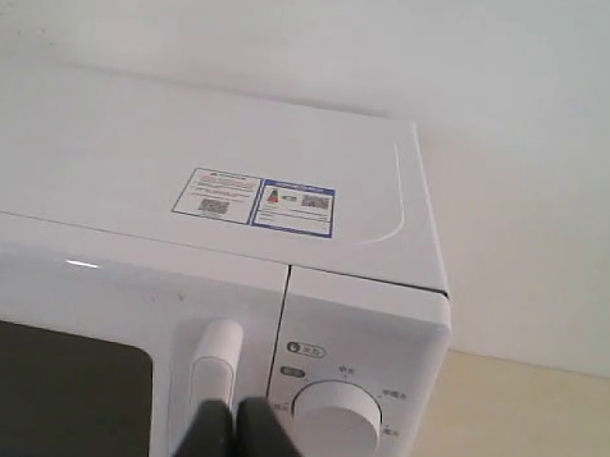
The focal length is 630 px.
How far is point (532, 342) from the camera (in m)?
0.664
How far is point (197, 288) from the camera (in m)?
0.306
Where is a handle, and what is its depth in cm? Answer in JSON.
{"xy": [214, 365], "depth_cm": 28.8}
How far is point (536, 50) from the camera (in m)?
0.513
